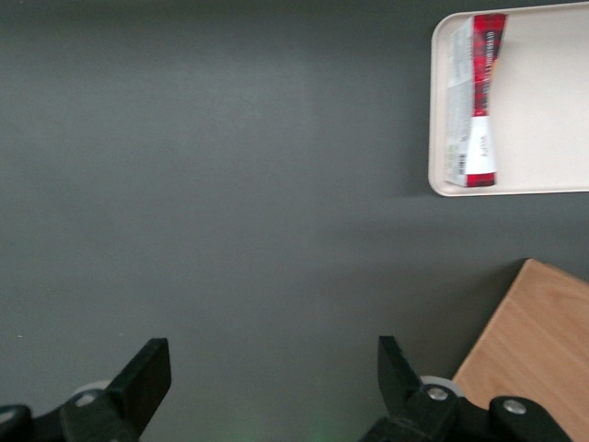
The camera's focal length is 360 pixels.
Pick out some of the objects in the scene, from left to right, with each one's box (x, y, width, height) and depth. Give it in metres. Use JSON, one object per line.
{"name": "white plastic tray", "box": [429, 2, 160, 194], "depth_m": 0.529}
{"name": "red and white box", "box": [446, 14, 61, 173], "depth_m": 0.435}
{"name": "brown wooden board", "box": [454, 260, 135, 182], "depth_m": 0.500}

